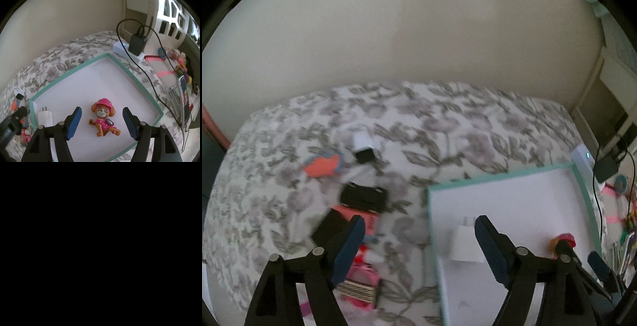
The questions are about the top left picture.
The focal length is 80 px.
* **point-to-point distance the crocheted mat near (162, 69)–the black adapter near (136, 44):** 16.7 cm.
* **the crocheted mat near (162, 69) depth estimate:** 23.5 cm.
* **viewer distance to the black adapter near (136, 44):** 17.7 cm.
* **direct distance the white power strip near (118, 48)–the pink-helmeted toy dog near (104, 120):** 22.7 cm.
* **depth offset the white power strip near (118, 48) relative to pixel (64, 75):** 4.7 cm.
